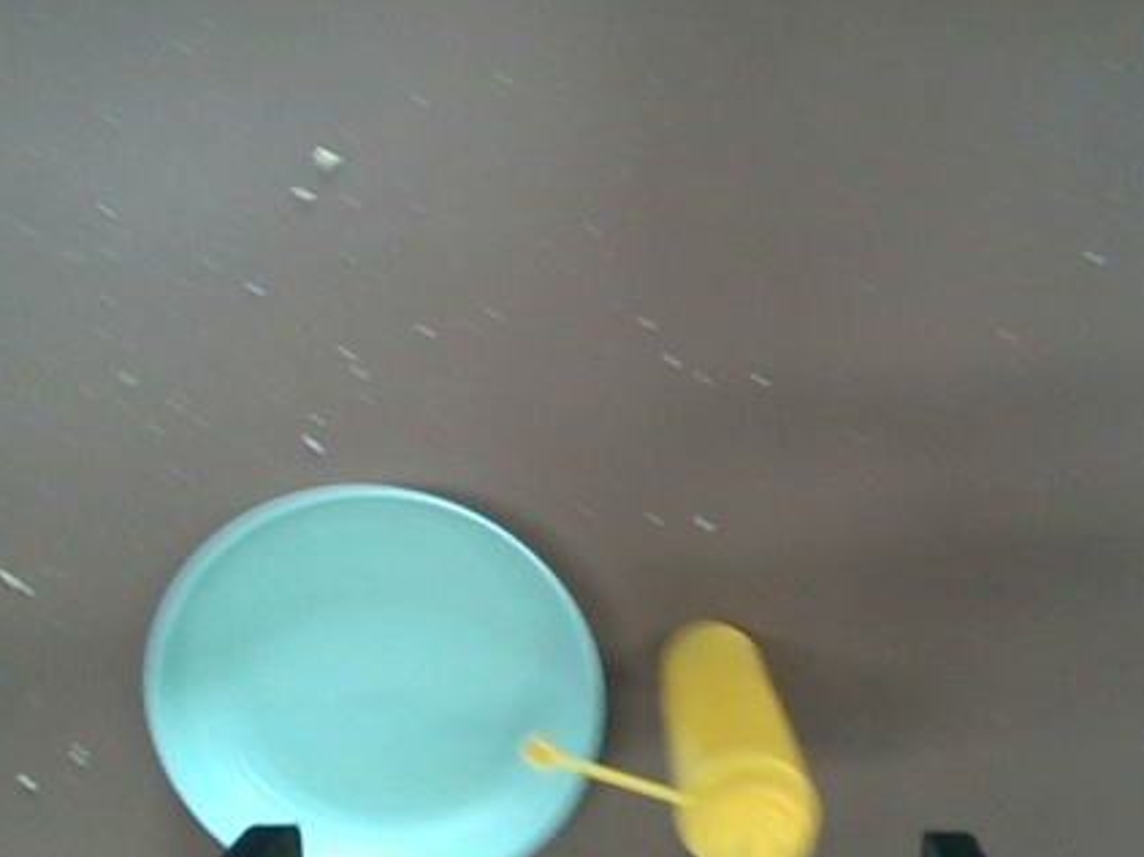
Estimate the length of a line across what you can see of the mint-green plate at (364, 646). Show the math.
Actual size ≈ 20.2 cm
Edges: (175, 583), (575, 800)
Size in pixels = √((575 - 175)² + (800 - 583)²) = 455 px
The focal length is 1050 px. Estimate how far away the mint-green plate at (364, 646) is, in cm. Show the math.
Depth = focal length × actual size / size in pixels = 1050 × 20.2 / 455 = 46.6 cm
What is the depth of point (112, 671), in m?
0.482
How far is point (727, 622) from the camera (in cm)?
50.1
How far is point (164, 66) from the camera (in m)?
0.431
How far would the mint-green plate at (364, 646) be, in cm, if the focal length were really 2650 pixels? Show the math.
Depth = focal length × actual size / size in pixels = 2650 × 20.2 / 455 = 117.6 cm
